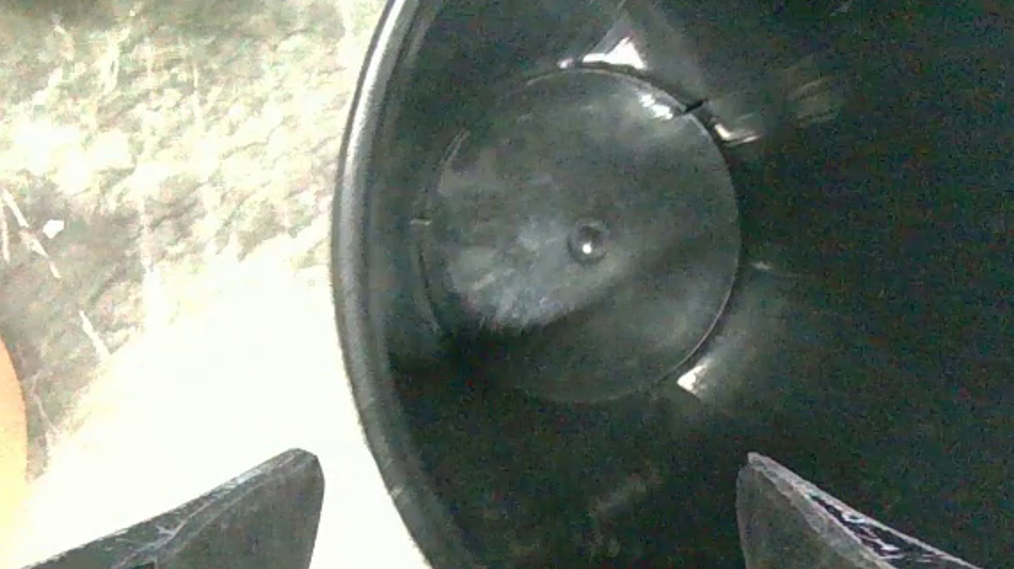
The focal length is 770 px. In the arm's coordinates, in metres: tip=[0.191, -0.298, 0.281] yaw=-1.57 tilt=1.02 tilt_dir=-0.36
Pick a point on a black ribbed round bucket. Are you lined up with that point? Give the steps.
Black ribbed round bucket: pixel (783, 203)
Going straight down, the gripper lands at: (277, 424)
Error right in the image ≈ 0.159 m
Error up in the image ≈ 0.094 m
Image right, in the arm's axes = (cos(yaw), sin(yaw)) = (cos(-1.57), sin(-1.57)) = (0.001, -1.000)
Image up, in the arm's axes = (-sin(yaw), cos(yaw)) = (1.000, 0.001)
Move = error right * image right + error up * image up = 0.159 * (0.001, -1.000) + 0.094 * (1.000, 0.001) = (0.094, -0.159) m
Target = tip + move = (0.191, -0.298) + (0.094, -0.159) = (0.285, -0.457) m
Length of the move = sqrt(0.094^2 + (-0.159)^2) = 0.185 m
Lined up (within 0.02 m)? 0.185 >= 0.02, so no
